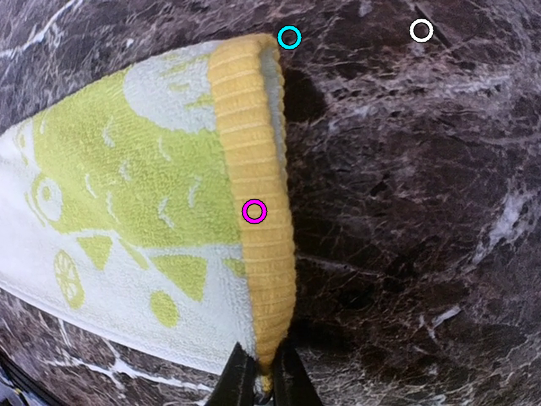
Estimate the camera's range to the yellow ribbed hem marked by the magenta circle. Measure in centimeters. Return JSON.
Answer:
{"value_cm": 8.0}
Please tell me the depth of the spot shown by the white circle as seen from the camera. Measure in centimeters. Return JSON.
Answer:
{"value_cm": 6.8}
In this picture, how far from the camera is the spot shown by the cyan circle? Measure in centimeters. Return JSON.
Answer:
{"value_cm": 8.2}
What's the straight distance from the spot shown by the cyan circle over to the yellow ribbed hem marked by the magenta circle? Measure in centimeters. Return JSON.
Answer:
{"value_cm": 5.6}
